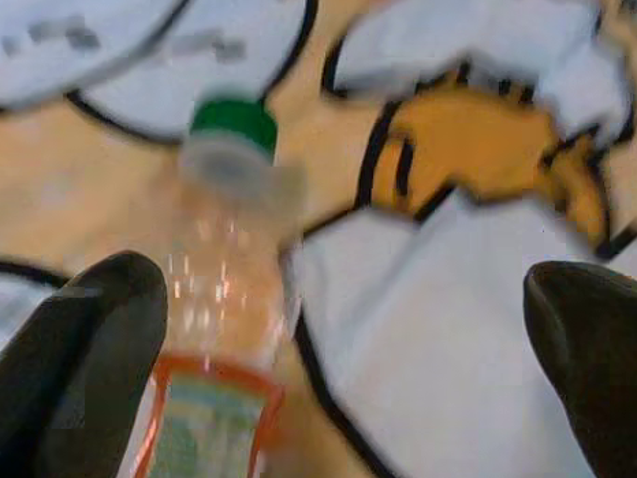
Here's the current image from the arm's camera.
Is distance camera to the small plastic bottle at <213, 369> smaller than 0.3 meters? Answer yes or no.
yes

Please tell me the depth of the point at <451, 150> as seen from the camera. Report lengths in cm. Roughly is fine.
I'd say 22 centimeters.

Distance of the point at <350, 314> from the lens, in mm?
Roughly 170 millimeters from the viewpoint.

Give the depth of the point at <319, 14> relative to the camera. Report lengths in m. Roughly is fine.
I'd estimate 0.27 meters.

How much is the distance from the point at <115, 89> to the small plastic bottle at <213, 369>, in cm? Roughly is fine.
Somewhere around 13 centimeters.

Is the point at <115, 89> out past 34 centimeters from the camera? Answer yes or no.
no

